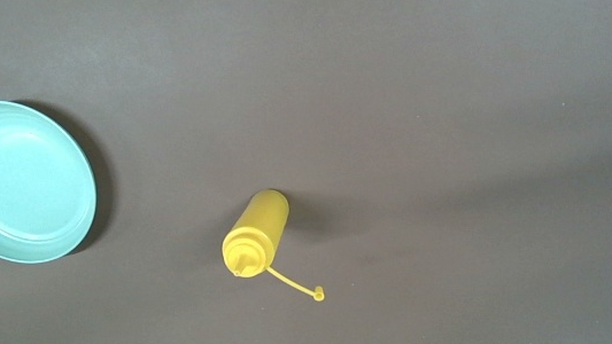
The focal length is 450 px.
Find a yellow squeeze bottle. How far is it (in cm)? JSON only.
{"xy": [253, 240], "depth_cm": 40.2}
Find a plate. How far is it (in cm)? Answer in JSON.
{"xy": [15, 177], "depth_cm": 53.9}
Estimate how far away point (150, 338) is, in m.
0.603
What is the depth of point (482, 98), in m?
0.484
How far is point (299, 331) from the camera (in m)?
0.585
